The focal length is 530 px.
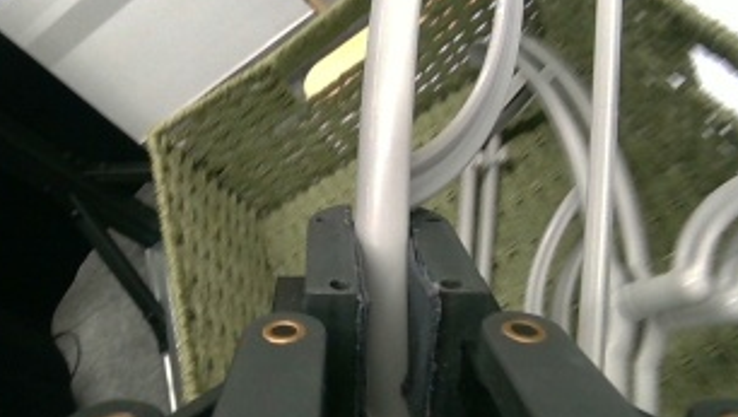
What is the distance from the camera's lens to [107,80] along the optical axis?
4.409 ft

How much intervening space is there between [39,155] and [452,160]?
1.178 meters

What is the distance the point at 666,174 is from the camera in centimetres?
29.0

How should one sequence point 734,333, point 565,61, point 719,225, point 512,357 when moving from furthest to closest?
point 565,61
point 734,333
point 719,225
point 512,357

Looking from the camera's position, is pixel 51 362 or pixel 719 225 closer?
pixel 719 225

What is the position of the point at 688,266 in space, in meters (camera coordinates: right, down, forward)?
(0.103, 0.019, 0.179)

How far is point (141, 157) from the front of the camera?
1.296 meters

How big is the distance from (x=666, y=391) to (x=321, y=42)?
0.264 meters

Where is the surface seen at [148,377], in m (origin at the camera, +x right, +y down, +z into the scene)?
(-0.487, 0.372, 1.103)

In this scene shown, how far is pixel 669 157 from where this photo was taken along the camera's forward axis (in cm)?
28.8

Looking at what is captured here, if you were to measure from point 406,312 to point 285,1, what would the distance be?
1459 millimetres

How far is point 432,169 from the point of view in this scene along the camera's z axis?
119mm

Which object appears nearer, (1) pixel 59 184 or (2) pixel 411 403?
(2) pixel 411 403

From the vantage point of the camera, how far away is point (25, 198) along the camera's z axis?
1.122m

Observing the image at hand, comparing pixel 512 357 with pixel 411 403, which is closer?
pixel 512 357

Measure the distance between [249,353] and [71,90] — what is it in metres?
1.261

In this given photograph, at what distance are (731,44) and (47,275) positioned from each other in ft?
4.425

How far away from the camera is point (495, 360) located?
0.227ft

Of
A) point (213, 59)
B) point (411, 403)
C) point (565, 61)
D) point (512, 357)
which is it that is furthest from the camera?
point (213, 59)

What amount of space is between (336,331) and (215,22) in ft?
4.731

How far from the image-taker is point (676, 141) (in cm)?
27.4

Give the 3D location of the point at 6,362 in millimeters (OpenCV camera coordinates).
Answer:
(-774, 329, 1036)

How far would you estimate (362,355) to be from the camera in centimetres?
8.5
